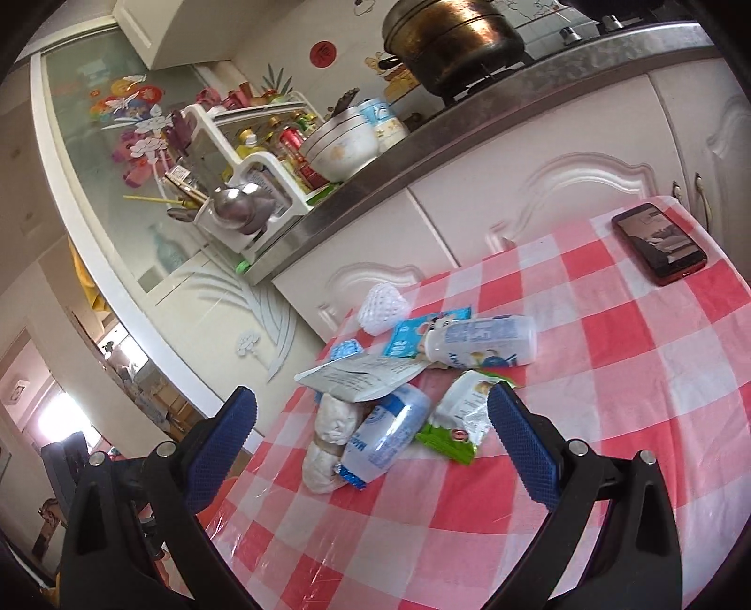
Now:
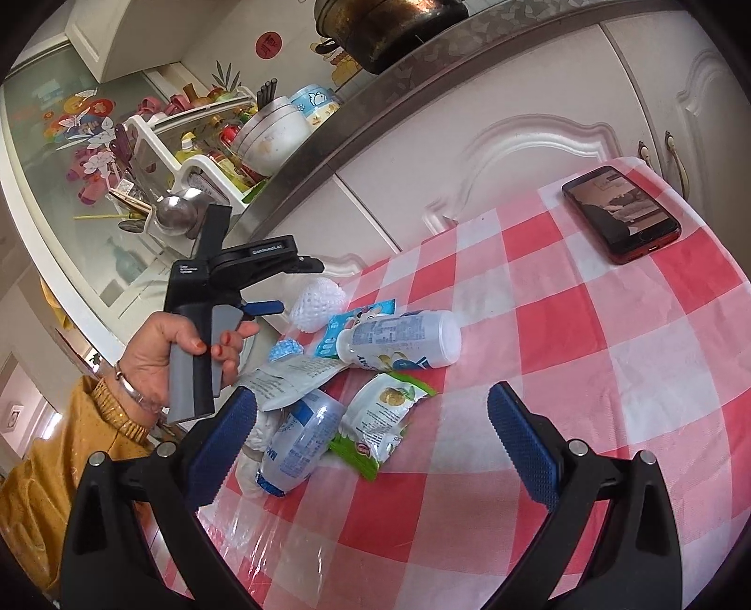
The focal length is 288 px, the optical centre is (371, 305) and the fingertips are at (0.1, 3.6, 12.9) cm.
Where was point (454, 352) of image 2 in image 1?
[534, 352]
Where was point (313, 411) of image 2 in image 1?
[405, 403]
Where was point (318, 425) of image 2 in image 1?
[409, 416]
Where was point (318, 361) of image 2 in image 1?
[396, 360]
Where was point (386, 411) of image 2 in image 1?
[483, 400]
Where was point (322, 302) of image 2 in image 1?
[394, 306]
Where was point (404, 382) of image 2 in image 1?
[492, 377]
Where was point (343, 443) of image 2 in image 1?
[435, 433]
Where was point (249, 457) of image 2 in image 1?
[324, 450]
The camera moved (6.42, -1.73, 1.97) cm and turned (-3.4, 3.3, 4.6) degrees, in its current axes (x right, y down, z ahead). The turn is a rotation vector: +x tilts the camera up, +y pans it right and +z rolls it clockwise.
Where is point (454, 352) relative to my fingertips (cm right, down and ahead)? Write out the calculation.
In image 1: (534, 352)
Lens distortion: too large to triangulate
Depth ≈ 19.0 cm
Right of the camera ≈ 5.7 cm
Down from the camera ≈ 3.2 cm
Offset = (right, down, depth) - fingertips = (5.7, 3.2, 19.0) - (0.1, 3.6, 12.9) = (5.6, -0.4, 6.1) cm
Between the fingers? no
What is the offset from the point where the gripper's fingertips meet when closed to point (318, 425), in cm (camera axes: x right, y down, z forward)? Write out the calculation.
In image 1: (409, 416)
Lens distortion: too large to triangulate
Depth ≈ 20.1 cm
Right of the camera ≈ -4.0 cm
Down from the camera ≈ 9.0 cm
Offset = (right, down, depth) - fingertips = (-4.0, 9.0, 20.1) - (0.1, 3.6, 12.9) = (-4.1, 5.4, 7.2) cm
Between the fingers? no
